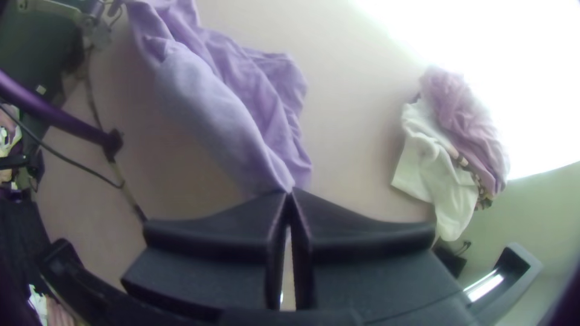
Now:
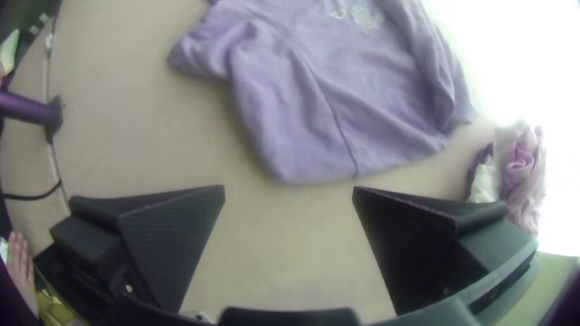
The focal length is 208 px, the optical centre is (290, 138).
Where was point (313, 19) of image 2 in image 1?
[266, 54]
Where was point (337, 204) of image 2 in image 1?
[303, 147]
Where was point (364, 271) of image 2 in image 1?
[339, 191]
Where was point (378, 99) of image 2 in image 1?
[313, 86]
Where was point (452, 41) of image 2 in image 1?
[370, 32]
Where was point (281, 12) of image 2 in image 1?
[248, 56]
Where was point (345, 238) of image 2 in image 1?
[315, 167]
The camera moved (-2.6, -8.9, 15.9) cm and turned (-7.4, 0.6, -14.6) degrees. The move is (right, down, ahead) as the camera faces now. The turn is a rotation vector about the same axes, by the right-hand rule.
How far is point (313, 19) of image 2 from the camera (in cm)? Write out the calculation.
In image 1: (266, 54)
Lens distortion: too large to triangulate
Depth by eye ≈ 19.9 cm
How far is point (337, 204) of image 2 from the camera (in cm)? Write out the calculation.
In image 1: (303, 147)
Lens distortion: small
With the camera's turn undone = (303, 147) rotated by (7.4, -0.6, 14.6) degrees = (302, 123)
Shift in y = 123 - 204 = -81 px
Pixels from centre = 123 - 138 = -15 px
Depth = (focal length × move down - pixels from centre × move ahead) / shift = (208 × (-8.9) - (-15) × 15.9) / (-81) = (-1851.2 - (-238.5)) / (-81) = -1612.7 / (-81) = 19.9 cm
